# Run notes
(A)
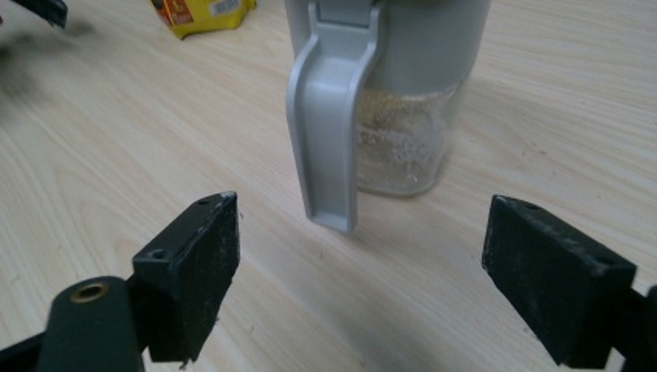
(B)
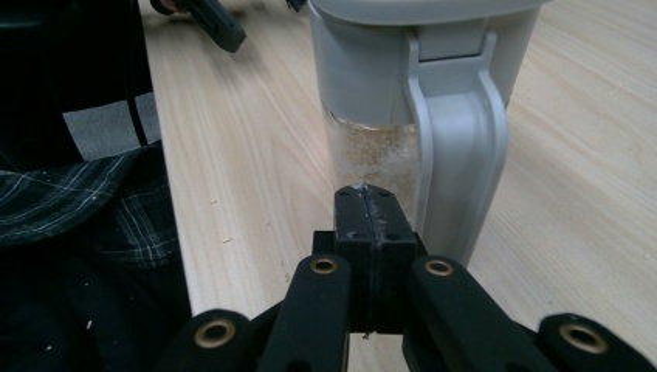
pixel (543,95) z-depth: 22.3 cm
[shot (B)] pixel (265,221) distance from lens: 18.1 cm
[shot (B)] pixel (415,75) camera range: 9.7 cm
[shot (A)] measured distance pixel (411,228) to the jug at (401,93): 7.0 cm
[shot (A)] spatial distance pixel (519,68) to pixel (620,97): 6.0 cm
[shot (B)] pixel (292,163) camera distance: 20.5 cm
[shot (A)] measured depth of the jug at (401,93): 12.5 cm
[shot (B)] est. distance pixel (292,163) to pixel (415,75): 12.0 cm
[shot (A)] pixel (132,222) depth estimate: 18.5 cm
